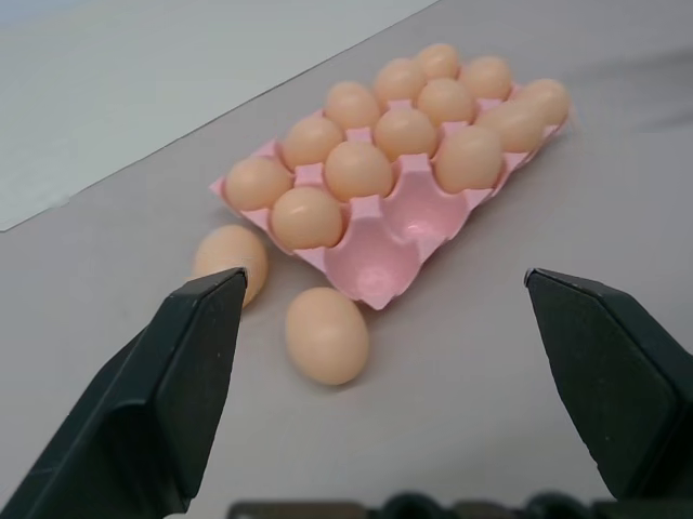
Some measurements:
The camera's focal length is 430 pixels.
Q1. The point at <394, 222> vs the point at <139, 198>, which is nearer the lens?
A1. The point at <394, 222>.

Q2. From this vantage point, how far off is the point at <18, 209>?
A2. 27.4 centimetres.

Q3. closer to camera: the point at <386, 276> or the point at <283, 170>?
A3. The point at <386, 276>.

Q4. Checking: how far is the point at <554, 96> from my camera right now?
A4. 28.2 centimetres.

Q5. Please tell me the depth of the point at <521, 152> as seen from the camera.
A5. 25.8 centimetres.

